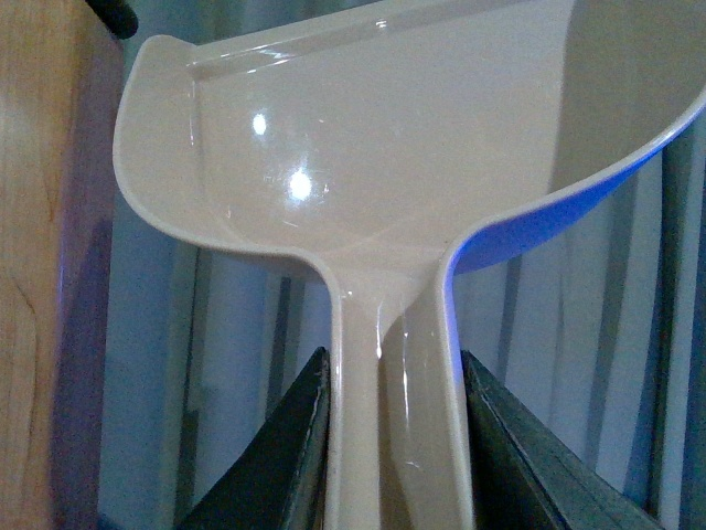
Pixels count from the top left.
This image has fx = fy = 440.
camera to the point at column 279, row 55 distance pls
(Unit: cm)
approximately 21.9 cm
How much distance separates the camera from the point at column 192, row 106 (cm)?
approximately 22.0 cm
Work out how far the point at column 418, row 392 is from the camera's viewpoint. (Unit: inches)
approximately 3.5 in
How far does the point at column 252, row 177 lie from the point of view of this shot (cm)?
approximately 20.6 cm
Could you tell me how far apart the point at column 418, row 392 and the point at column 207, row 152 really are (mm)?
approximately 171 mm
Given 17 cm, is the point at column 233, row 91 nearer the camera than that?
no
